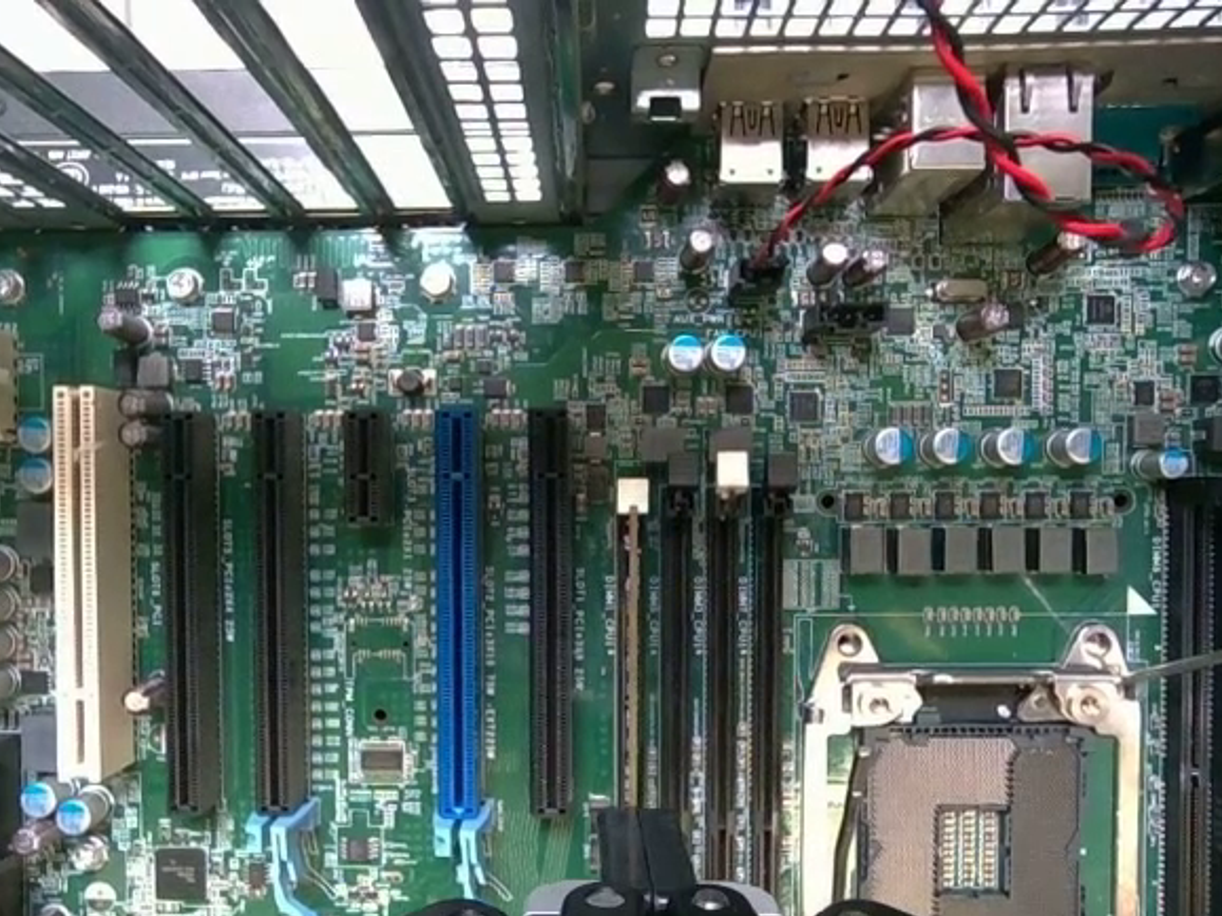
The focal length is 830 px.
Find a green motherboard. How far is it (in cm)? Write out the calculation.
Position in the image: (661, 554)
Endpoints: (113, 605), (1166, 597)
Span in the image = sqrt((1166 - 113)**2 + (605 - 597)**2) = 1053 px
Real span ~ 23.8 cm
Distance from the camera = focal length * real span / span in the image = 830 * 23.8 / 1053 = 18.8 cm
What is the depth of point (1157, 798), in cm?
18.8
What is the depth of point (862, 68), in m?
0.157
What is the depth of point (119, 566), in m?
0.185
